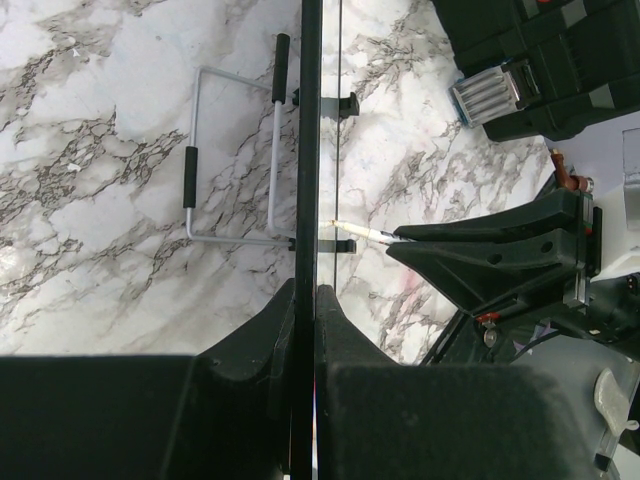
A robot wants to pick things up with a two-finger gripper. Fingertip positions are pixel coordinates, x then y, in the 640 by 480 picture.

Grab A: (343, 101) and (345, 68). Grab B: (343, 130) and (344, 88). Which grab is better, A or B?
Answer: B

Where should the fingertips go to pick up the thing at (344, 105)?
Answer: [[340, 125], [343, 92]]

